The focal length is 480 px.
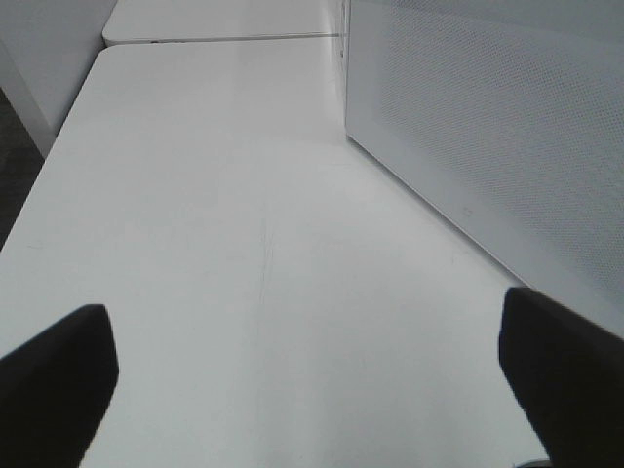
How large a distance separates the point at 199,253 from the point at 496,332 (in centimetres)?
27.0

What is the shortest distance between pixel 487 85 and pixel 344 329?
0.718 feet

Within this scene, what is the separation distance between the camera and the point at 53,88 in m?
0.576

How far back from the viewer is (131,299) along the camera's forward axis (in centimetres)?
42.4

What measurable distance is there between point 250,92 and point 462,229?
0.323 m

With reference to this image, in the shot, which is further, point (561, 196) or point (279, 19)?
point (279, 19)

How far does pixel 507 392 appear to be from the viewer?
364 mm

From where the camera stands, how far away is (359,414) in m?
0.356

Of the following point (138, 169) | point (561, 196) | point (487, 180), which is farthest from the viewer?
point (138, 169)

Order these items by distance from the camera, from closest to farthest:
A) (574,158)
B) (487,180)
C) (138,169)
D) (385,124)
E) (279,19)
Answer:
(574,158)
(487,180)
(385,124)
(138,169)
(279,19)

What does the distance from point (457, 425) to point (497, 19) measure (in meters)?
0.281

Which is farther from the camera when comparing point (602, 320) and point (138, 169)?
point (138, 169)

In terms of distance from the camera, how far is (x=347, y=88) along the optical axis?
49.8cm

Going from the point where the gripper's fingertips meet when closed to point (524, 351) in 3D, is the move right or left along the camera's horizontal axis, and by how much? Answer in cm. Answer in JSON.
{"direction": "right", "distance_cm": 4.9}

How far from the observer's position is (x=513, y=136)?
1.143 feet

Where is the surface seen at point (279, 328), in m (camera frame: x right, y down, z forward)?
(-0.026, 0.097, 0.402)

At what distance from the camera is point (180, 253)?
0.455m

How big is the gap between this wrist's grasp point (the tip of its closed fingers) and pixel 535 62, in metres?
0.267

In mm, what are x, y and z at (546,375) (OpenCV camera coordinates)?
(50, 34, 102)

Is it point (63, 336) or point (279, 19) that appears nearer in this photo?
point (63, 336)

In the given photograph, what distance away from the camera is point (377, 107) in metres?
0.471

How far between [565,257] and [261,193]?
11.18 inches

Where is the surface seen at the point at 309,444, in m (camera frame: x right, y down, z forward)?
(-0.001, 0.164, 0.344)

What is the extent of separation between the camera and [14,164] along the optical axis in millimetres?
1513

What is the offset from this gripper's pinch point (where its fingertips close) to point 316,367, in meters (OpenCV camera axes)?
(0.005, 0.090, 0.259)

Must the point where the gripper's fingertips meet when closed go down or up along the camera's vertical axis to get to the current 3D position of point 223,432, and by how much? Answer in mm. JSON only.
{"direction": "down", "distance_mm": 127}

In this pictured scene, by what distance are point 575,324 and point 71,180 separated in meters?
0.528
